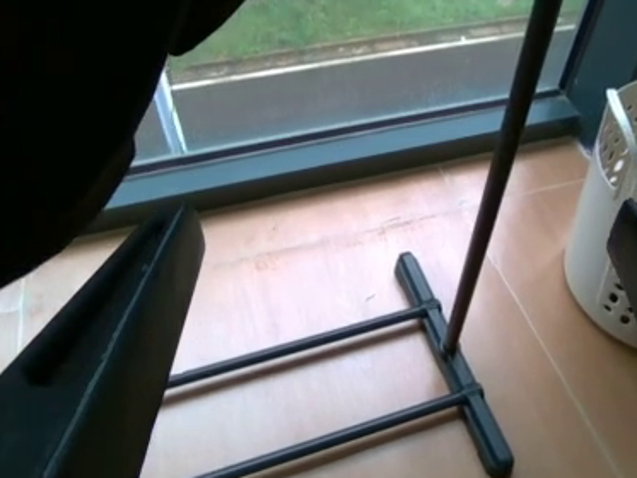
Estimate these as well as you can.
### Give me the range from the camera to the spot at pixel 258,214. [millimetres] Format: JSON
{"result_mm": 1112}

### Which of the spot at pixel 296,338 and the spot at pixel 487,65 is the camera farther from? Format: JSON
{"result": "spot at pixel 487,65"}

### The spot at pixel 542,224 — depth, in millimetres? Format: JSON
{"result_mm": 1049}

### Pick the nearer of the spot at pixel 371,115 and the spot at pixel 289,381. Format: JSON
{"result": "spot at pixel 289,381"}

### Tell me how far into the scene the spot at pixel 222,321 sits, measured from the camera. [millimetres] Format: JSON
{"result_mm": 958}

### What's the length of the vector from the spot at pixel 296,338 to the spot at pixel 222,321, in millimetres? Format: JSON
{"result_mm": 131}

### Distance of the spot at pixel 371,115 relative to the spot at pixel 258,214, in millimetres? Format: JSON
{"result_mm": 310}

